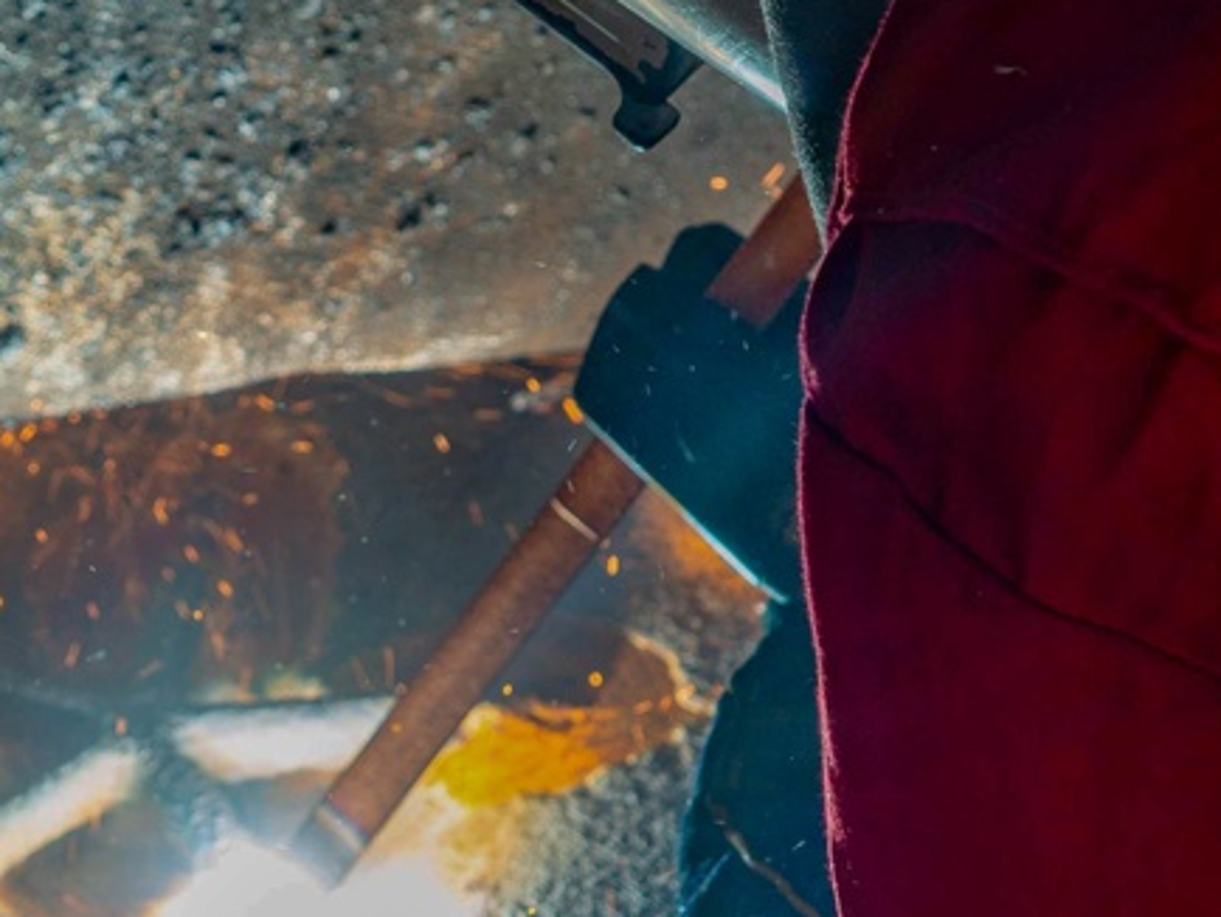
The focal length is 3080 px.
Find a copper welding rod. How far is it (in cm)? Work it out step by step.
Location: (533, 580)
Opposite edges: (313, 867), (808, 203)
Span in the image = sqrt((808 - 313)**2 + (867 - 203)**2) = 828 px
True span ~ 23.0 cm
Distance = focal length * true span / span in the image = 3080 * 23.0 / 828 = 85.6 cm
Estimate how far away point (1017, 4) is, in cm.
49.7
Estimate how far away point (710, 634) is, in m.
1.052
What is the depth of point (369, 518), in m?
1.037
